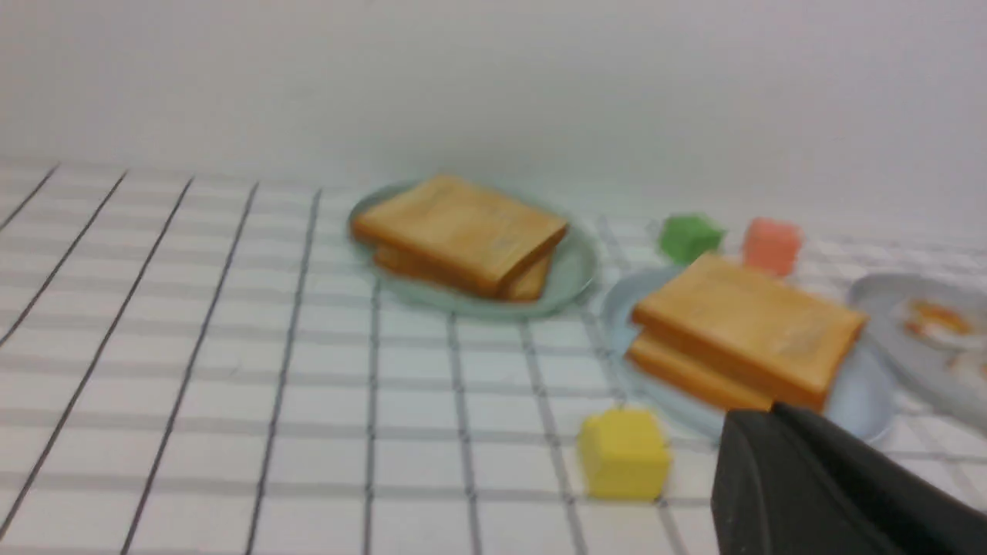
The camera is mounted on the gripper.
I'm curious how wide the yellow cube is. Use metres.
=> Roughly 0.043 metres.
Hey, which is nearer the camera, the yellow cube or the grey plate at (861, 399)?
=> The yellow cube.
